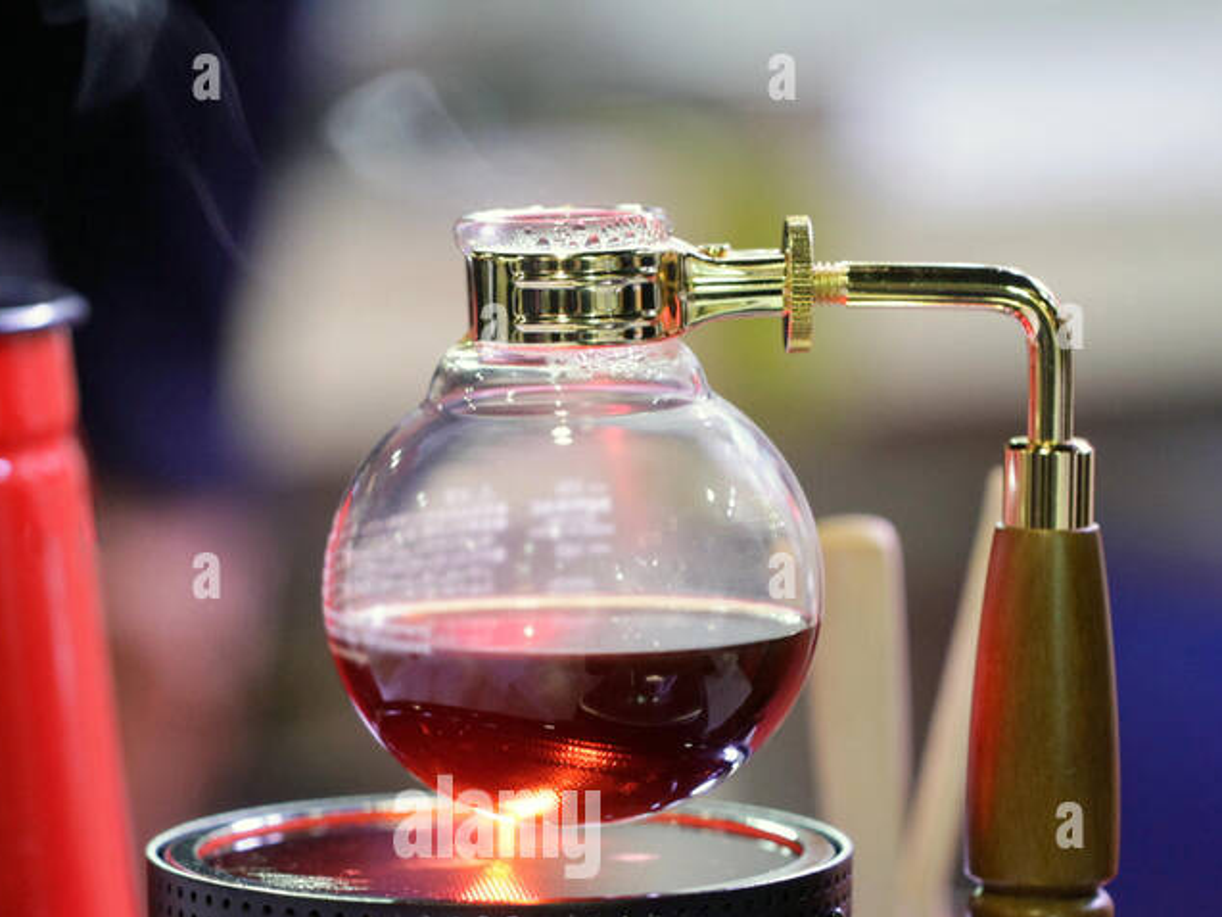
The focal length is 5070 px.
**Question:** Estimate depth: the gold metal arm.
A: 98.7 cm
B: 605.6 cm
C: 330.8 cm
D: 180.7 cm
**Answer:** A: 98.7 cm

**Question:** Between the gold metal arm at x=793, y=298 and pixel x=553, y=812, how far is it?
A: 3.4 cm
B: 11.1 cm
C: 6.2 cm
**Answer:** B: 11.1 cm

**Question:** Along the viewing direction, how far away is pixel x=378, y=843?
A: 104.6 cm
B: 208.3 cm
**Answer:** A: 104.6 cm

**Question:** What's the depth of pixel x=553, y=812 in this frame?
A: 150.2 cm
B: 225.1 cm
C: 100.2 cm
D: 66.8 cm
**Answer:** C: 100.2 cm

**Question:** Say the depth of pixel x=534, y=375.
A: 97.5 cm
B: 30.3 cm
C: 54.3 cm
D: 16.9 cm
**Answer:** A: 97.5 cm

